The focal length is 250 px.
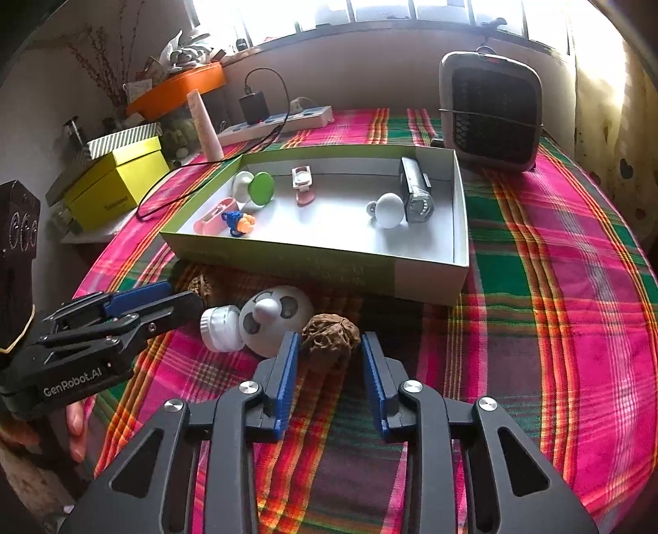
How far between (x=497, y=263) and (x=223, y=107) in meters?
0.751

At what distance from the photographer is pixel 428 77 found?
1.313ft

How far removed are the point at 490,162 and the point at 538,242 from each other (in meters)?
0.120

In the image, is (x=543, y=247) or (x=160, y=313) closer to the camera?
(x=160, y=313)

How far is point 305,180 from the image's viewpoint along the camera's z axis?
214mm

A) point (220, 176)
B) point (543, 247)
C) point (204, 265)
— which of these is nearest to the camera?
point (543, 247)

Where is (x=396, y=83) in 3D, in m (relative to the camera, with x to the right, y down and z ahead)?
(0.158, -0.437, 0.438)

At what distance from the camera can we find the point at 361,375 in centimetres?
12.2

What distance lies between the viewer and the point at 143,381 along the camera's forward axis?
0.454 ft

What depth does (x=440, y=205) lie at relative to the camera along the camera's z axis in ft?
0.632

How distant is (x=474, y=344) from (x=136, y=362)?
0.773 feet

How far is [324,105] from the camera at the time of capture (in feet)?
1.723

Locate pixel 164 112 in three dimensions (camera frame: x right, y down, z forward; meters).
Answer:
(-0.393, -0.395, 0.422)

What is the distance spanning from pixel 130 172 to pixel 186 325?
1.336 feet

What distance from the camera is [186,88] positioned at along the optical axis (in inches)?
15.38

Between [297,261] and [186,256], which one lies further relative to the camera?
[186,256]

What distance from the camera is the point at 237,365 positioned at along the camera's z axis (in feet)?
0.452

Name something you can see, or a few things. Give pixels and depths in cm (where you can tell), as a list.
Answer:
- open box (313, 262): 14.7 cm
- walnut (331, 335): 10.9 cm
- plaid worktop (555, 296)
- round white toy (275, 316): 13.2 cm
